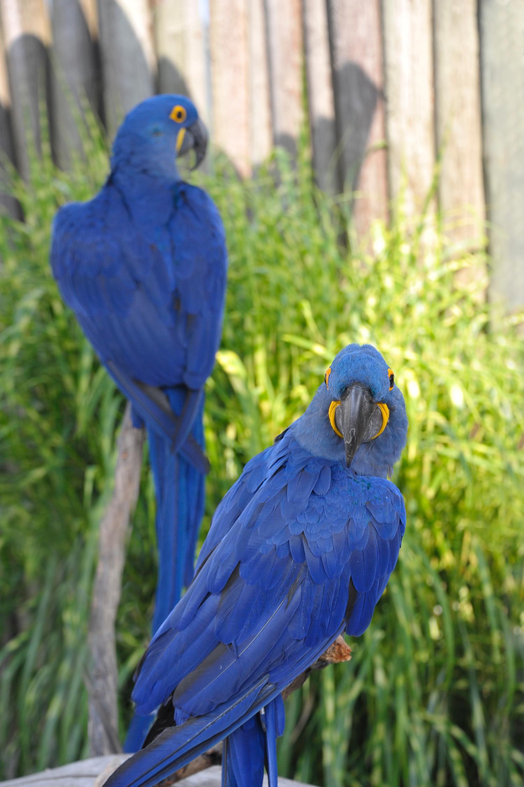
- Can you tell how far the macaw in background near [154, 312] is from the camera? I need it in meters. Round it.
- 1.5 metres.
